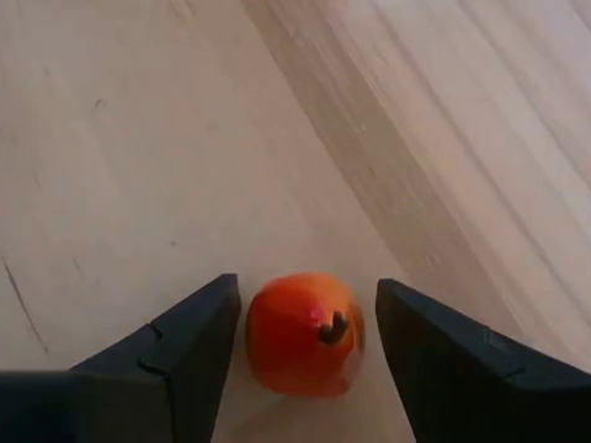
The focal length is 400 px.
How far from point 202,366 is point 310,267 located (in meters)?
0.045

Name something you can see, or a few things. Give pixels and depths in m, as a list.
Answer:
- tiny orange-red ball (303,332): 0.088 m

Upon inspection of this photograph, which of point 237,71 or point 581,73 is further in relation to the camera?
point 581,73

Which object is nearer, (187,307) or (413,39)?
(187,307)

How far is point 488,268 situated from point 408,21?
0.296 feet

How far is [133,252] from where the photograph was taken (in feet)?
0.328

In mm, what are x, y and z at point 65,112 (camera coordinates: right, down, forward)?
(-63, -30, 106)

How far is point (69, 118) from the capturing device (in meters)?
0.106

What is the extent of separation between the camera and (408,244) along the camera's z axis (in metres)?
0.120

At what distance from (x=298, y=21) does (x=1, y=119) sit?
0.094 meters

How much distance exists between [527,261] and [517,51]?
0.267 ft

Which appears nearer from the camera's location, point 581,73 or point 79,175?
point 79,175

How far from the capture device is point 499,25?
0.155m

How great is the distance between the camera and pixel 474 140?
0.448ft

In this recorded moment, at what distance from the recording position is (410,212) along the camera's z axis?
0.123m

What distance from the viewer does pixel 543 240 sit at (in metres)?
0.132

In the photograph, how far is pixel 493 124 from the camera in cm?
14.1

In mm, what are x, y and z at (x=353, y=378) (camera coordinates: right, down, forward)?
(14, 37, 95)
